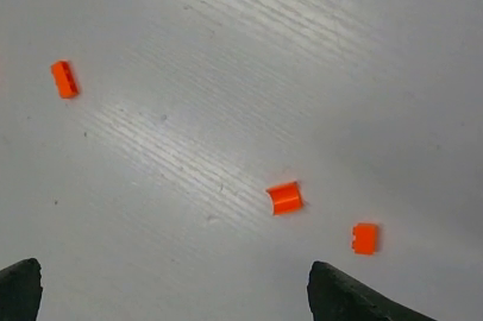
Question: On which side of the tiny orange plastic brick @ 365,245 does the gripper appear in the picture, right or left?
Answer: Left.

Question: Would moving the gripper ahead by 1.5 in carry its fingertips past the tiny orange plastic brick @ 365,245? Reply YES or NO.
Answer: NO.

